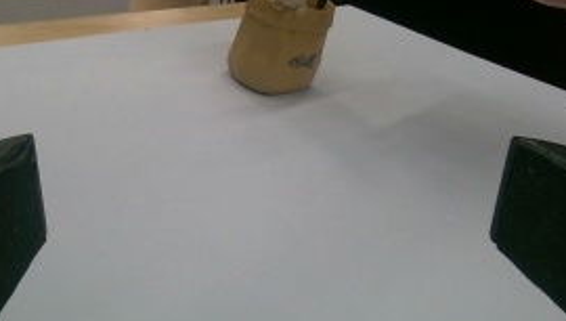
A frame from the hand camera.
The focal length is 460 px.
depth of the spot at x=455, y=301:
25.3 centimeters
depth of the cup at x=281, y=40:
37.4 centimeters
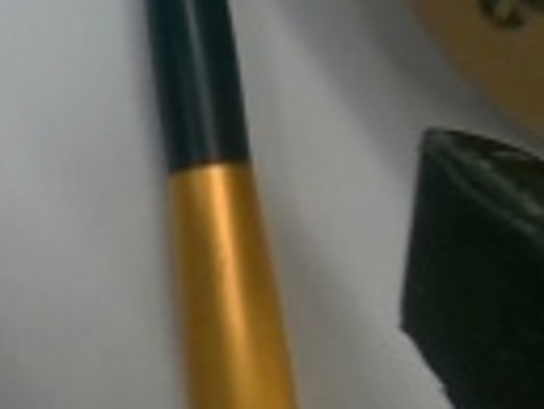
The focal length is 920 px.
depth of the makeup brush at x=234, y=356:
12.8 centimeters
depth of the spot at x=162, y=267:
13.9 centimeters
